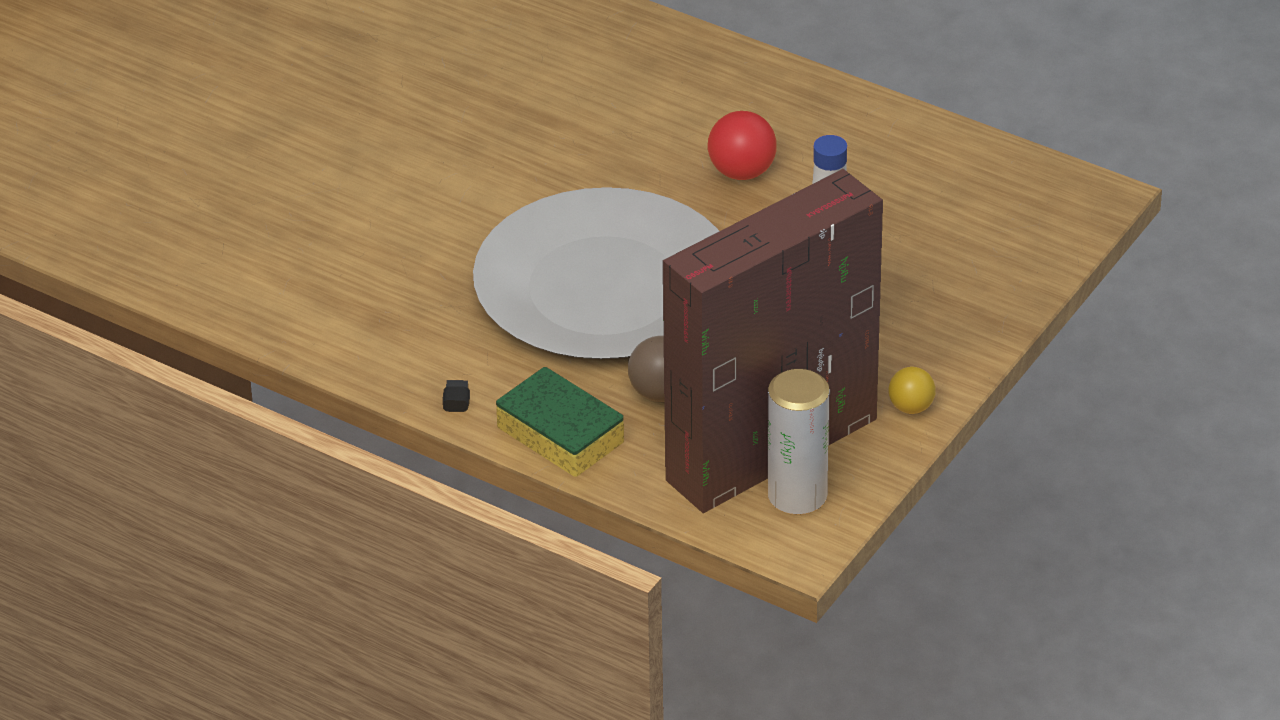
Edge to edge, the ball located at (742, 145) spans 0.07 meters.
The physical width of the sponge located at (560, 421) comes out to 0.07 meters.
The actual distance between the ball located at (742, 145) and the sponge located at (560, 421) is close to 0.40 meters.
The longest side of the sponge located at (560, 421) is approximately 0.11 meters.
